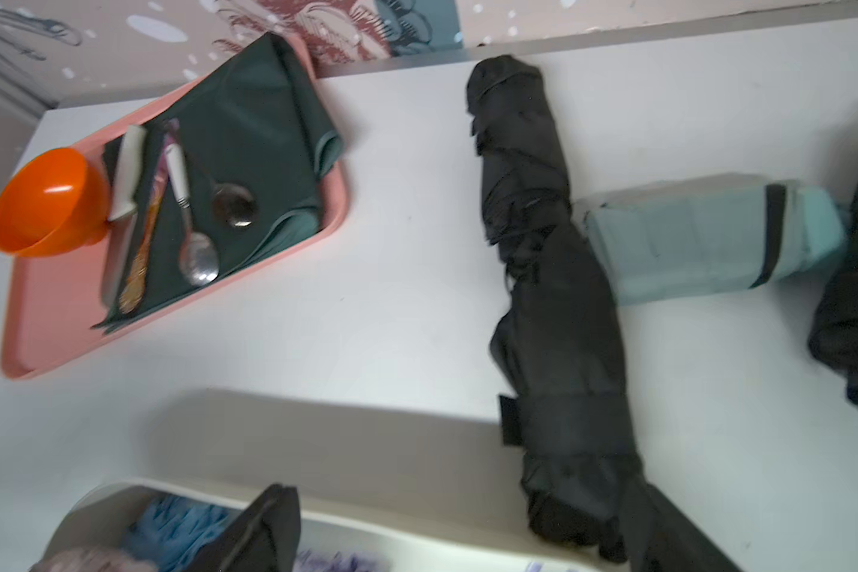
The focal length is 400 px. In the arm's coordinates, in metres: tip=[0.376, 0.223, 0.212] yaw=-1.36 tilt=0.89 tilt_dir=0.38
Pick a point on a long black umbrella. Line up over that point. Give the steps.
Long black umbrella: pixel (552, 302)
Going straight down, the gripper lands at: (518, 476)
Error right in the image ≈ 0.029 m
Error up in the image ≈ 0.094 m
Image right, in the arm's axes = (cos(yaw), sin(yaw)) = (cos(-1.36), sin(-1.36)) = (0.209, -0.978)
Image up, in the arm's axes = (-sin(yaw), cos(yaw)) = (0.978, 0.209)
Move = error right × image right + error up × image up = 0.029 × (0.209, -0.978) + 0.094 × (0.978, 0.209) = (0.098, -0.009) m
Target = tip + move = (0.376, 0.223) + (0.098, -0.009) = (0.474, 0.214) m
Length of the move = √(0.098² + (-0.009)²) = 0.098 m
Lined up to begin with (within 0.02 m)? 0.098 ≥ 0.02, so no
